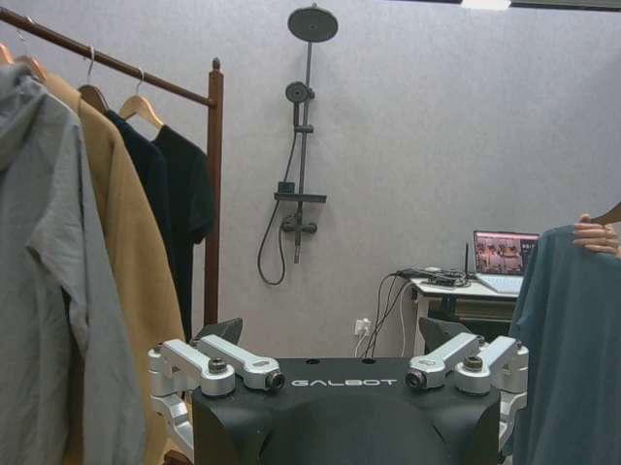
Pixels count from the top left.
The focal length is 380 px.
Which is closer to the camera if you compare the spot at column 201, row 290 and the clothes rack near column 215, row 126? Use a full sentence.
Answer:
Between the spot at column 201, row 290 and the clothes rack near column 215, row 126, the one that comes first in depth is the clothes rack near column 215, row 126.
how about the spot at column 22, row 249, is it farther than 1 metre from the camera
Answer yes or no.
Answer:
no
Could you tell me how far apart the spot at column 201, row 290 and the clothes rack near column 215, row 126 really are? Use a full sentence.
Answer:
The distance of the spot at column 201, row 290 from the clothes rack near column 215, row 126 is about 1.17 metres.
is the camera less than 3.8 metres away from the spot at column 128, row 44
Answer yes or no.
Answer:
yes
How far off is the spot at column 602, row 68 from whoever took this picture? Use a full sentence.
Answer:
The spot at column 602, row 68 appears at a camera distance of 2.03 metres.
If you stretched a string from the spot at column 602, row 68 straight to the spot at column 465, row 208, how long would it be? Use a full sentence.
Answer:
A straight line from the spot at column 602, row 68 to the spot at column 465, row 208 would be 1.03 metres long.
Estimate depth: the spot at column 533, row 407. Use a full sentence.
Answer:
In this image, the depth of the spot at column 533, row 407 is roughly 0.89 metres.
